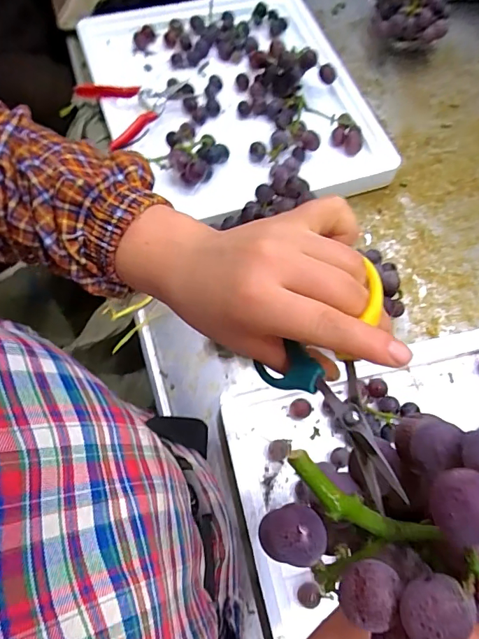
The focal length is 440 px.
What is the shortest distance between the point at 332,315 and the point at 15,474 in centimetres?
15.8

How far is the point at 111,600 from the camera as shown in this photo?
189 mm

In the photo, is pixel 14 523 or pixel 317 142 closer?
pixel 14 523

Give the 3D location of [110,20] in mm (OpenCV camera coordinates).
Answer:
(-219, -510, 819)

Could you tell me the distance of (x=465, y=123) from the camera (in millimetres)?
736

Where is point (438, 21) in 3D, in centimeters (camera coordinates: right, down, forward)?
(32.6, -48.3, 75.2)

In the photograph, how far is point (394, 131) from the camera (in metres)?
0.737

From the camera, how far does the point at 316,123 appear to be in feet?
2.247

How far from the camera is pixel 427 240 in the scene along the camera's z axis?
2.099ft

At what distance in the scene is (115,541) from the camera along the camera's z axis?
0.689 feet

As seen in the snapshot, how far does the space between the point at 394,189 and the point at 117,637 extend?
67.2 cm

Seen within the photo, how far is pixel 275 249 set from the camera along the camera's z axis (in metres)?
0.231

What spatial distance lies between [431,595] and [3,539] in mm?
164

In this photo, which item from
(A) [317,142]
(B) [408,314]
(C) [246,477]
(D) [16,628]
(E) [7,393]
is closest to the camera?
(D) [16,628]

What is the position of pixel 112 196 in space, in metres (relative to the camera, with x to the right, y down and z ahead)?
(-0.079, -0.076, 0.289)

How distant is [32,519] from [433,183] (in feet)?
2.291

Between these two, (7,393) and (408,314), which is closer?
(7,393)

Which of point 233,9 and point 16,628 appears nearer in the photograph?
point 16,628

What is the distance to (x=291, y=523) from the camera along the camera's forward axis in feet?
0.592

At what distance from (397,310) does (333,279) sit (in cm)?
36.1

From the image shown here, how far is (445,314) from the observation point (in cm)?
59.1

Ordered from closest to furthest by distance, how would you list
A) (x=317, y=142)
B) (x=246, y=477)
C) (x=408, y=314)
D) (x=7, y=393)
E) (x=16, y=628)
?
(x=16, y=628) → (x=7, y=393) → (x=246, y=477) → (x=408, y=314) → (x=317, y=142)

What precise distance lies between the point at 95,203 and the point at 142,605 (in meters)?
0.227
